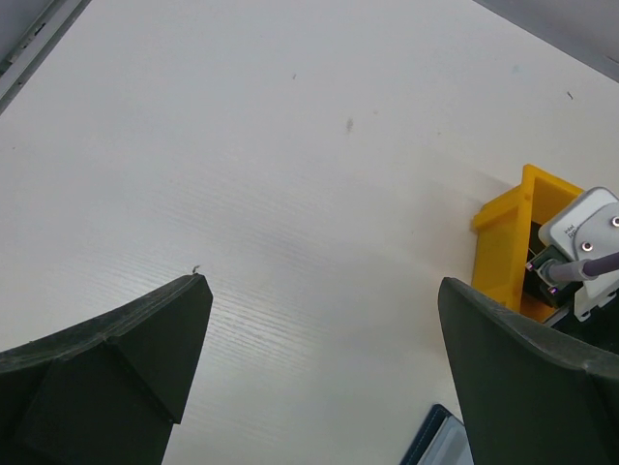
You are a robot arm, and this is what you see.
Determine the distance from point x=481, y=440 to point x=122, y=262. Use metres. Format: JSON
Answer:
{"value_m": 0.298}
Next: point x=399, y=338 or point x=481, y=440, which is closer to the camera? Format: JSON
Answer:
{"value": "point x=481, y=440"}
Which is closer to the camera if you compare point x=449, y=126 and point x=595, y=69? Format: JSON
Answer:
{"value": "point x=449, y=126"}
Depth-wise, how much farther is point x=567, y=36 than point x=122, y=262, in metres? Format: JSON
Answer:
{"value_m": 0.235}
